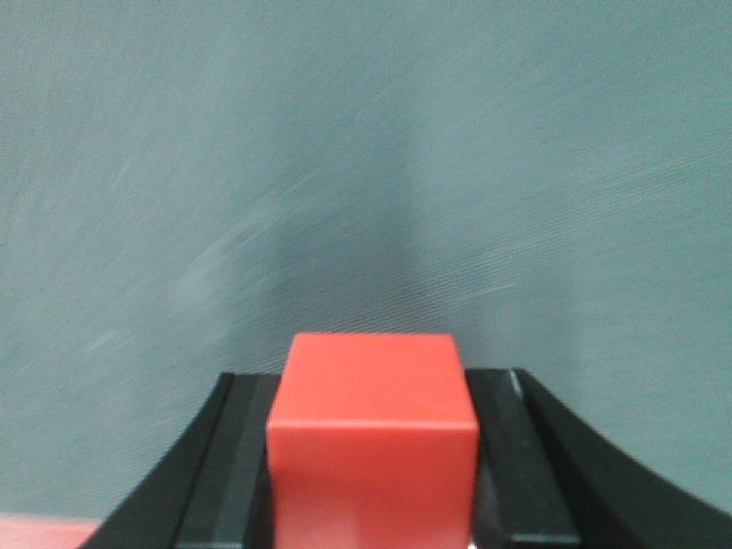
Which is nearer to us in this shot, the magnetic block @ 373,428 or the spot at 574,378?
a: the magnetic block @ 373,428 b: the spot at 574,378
a
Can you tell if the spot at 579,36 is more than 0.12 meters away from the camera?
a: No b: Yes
b
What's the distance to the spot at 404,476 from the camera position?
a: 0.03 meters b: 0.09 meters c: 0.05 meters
b
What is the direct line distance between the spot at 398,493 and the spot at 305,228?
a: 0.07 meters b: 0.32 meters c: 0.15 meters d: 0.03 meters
c
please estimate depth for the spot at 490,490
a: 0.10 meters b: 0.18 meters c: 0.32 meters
a
